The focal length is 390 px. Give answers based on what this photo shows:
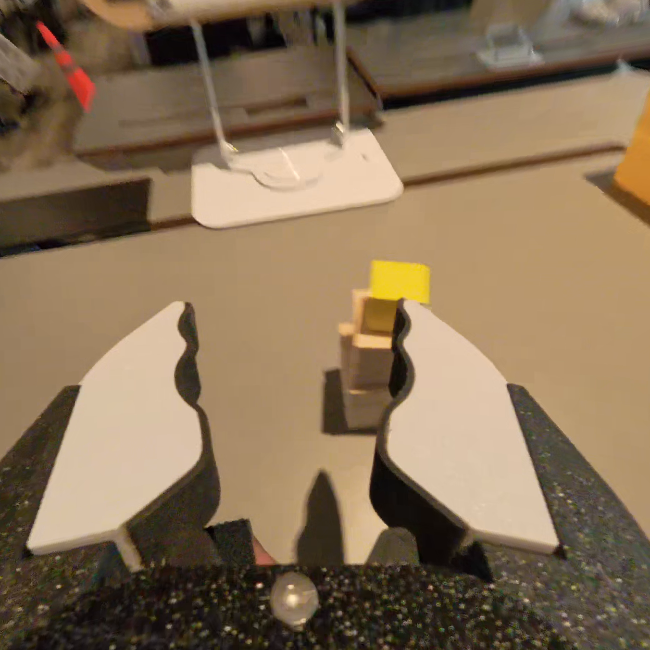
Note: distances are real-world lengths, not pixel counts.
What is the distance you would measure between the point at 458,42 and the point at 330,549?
2204 mm

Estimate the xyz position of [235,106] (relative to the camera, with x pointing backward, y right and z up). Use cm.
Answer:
(-163.7, -39.0, 91.8)

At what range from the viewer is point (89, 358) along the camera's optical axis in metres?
0.30

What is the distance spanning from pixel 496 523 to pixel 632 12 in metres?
2.59

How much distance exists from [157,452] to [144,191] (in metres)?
0.46

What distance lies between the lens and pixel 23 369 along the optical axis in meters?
0.29

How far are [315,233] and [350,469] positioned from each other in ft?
0.77

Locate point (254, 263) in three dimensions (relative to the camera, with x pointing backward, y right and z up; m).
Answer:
(-0.364, -0.070, 0.057)

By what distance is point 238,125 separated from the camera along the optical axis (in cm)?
152.9

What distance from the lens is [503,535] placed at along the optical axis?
6.3cm

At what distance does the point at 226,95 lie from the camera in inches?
67.44

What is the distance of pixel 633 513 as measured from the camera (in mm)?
228

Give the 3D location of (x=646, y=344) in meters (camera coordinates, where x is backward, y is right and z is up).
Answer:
(-0.300, 0.231, -0.015)

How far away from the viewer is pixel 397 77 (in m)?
1.62

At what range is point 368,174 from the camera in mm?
446

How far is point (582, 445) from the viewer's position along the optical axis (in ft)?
0.83

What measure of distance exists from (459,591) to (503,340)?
27.9 centimetres
